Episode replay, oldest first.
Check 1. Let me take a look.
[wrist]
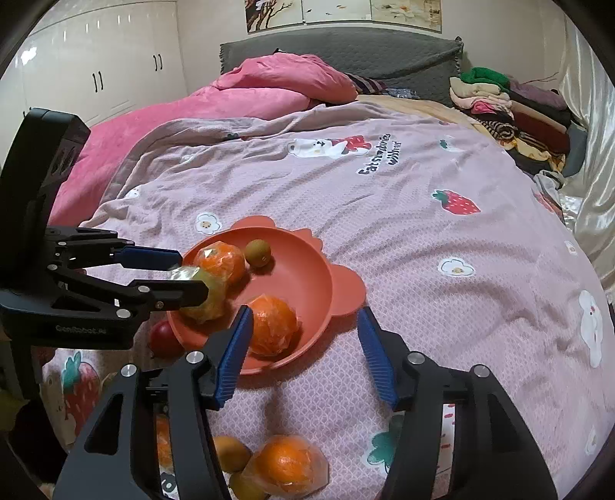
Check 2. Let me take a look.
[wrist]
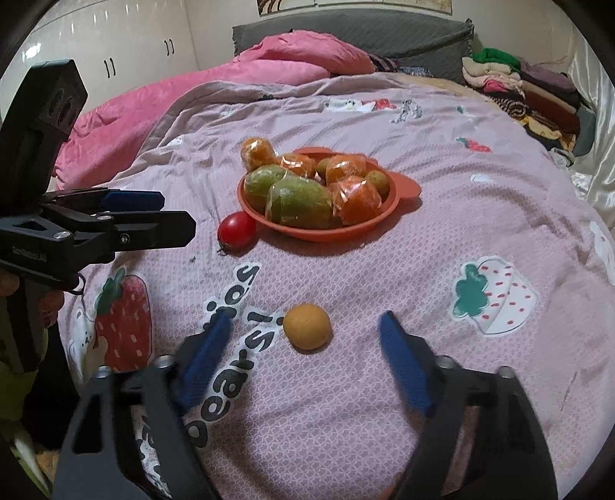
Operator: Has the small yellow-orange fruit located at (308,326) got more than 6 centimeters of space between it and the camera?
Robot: yes
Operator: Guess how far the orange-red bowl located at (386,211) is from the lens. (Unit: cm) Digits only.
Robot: 16.3
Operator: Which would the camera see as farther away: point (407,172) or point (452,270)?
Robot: point (407,172)
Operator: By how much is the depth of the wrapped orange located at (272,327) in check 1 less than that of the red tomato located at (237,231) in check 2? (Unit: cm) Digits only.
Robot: 3.5
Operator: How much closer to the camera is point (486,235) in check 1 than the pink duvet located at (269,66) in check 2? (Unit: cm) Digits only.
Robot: 33.1
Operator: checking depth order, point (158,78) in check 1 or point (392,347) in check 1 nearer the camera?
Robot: point (392,347) in check 1
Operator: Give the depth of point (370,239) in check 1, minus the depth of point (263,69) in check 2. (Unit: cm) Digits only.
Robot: -29.5
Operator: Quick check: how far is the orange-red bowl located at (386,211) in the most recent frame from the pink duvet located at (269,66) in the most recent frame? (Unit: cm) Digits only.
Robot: 66.0
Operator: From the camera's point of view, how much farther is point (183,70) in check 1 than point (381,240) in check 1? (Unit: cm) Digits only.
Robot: 167.0
